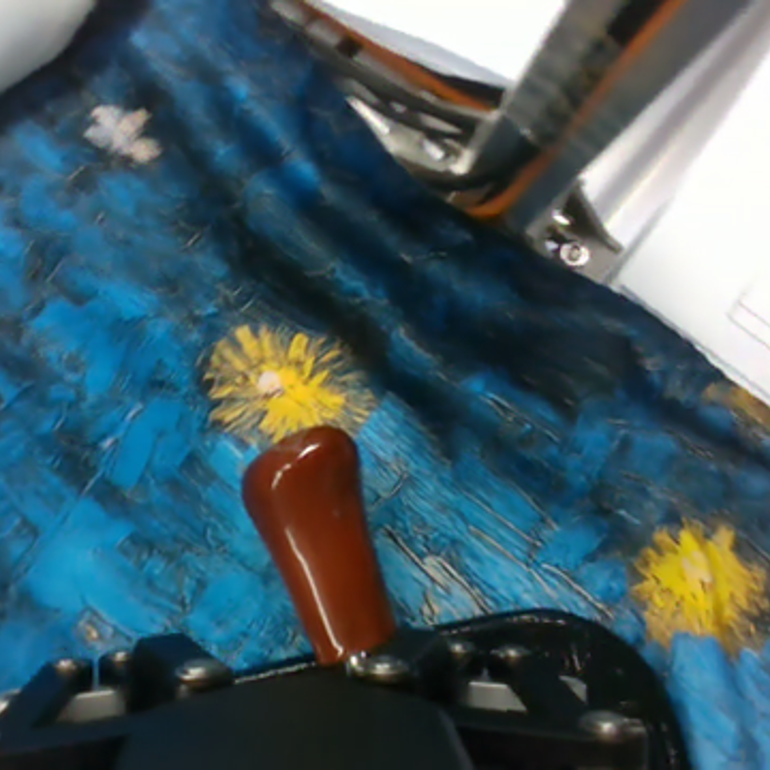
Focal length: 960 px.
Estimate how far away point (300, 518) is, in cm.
30.9
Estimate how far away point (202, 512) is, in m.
0.353
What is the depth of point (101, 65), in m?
0.367
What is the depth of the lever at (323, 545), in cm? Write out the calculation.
Physical span ≈ 3.1 cm
Edges: (276, 562), (367, 531)
Span in pixels = √((367 − 276)² + (562 − 531)²) = 96 px
Distance = focal length × physical span ÷ span in pixels = 960 × 3.1 ÷ 96 = 31.0 cm
